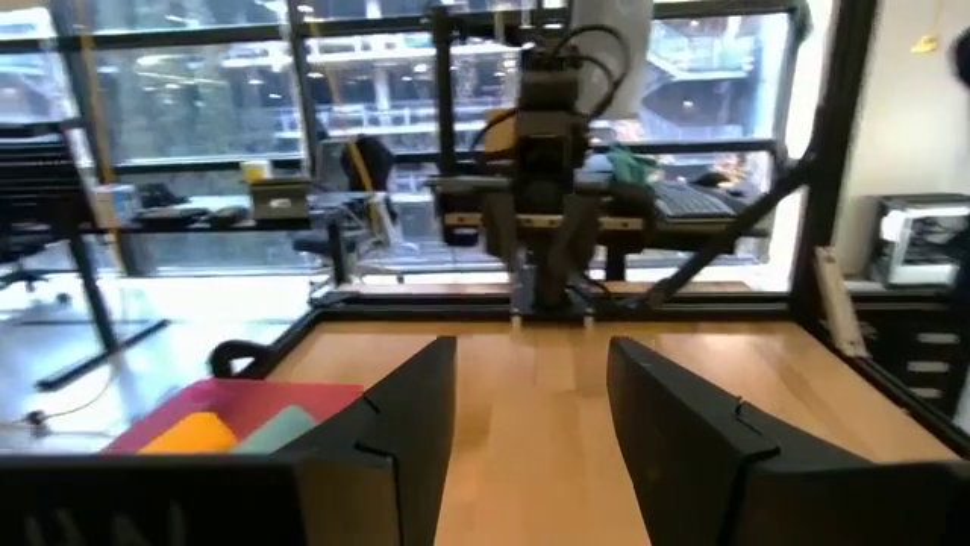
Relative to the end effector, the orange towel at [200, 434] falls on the left.
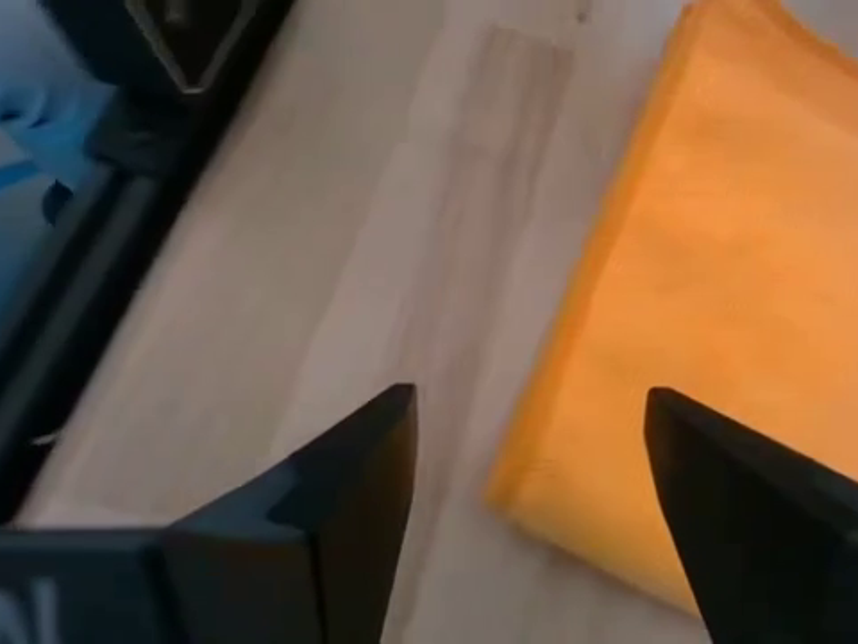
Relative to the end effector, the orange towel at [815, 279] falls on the right.
